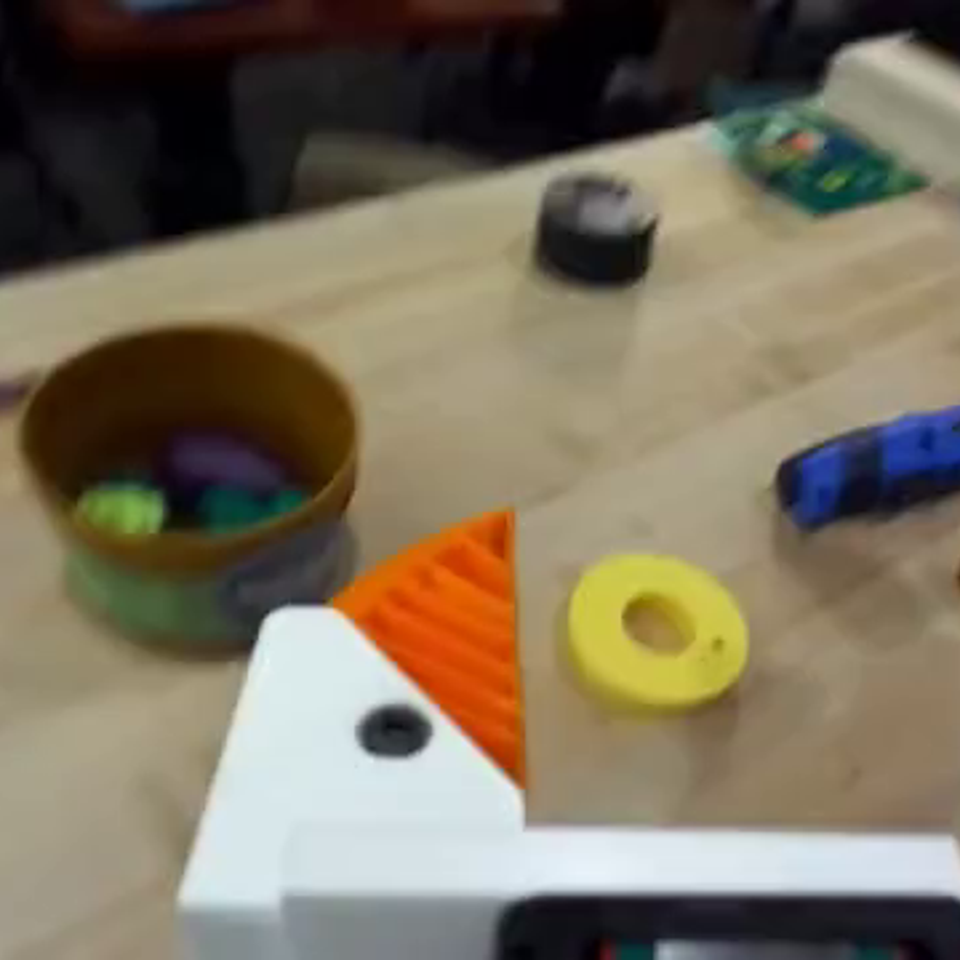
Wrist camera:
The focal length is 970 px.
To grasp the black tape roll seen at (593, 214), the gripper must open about 78 mm.
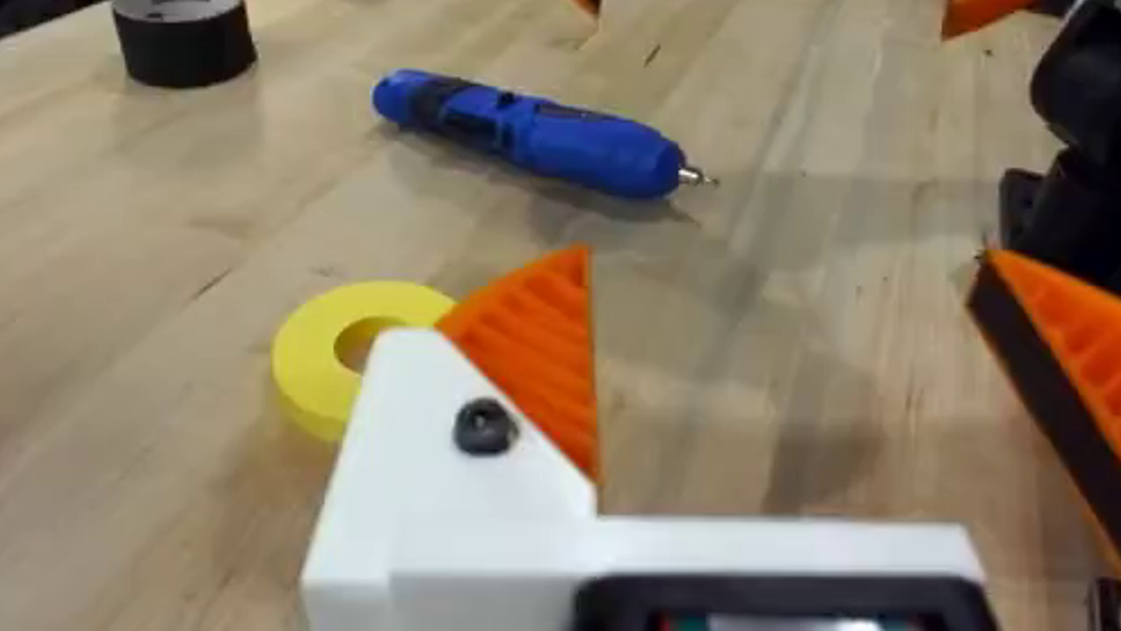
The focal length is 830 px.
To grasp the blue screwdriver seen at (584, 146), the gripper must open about 44 mm.
